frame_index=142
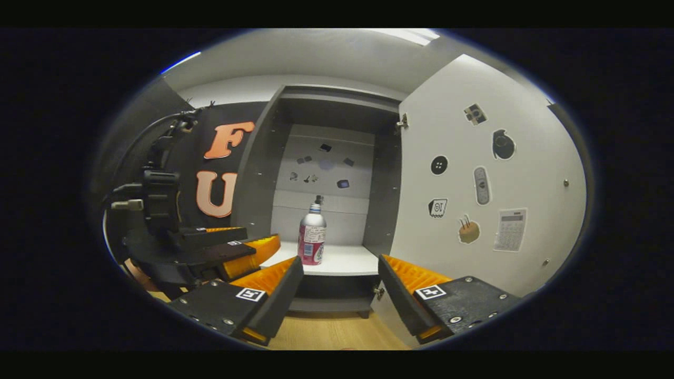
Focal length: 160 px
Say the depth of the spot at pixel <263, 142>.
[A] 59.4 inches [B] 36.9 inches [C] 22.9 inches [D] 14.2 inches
D
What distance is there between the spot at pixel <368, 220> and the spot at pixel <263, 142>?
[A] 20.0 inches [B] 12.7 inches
A
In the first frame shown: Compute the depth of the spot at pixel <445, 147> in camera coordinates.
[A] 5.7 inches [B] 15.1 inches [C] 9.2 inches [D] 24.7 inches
C
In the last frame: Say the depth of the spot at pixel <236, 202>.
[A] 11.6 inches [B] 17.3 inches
A
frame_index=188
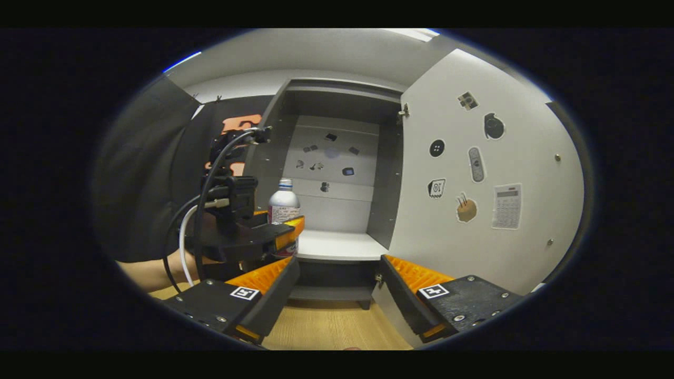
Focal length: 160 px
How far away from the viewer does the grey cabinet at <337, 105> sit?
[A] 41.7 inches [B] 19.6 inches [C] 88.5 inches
B
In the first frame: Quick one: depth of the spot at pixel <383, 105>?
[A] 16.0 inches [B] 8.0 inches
A
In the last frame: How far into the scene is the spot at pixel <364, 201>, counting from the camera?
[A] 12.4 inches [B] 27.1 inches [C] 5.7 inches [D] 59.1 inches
B
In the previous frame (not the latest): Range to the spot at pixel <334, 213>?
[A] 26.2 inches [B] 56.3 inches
A
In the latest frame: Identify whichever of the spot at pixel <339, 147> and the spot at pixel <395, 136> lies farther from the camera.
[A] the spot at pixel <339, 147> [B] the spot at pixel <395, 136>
A
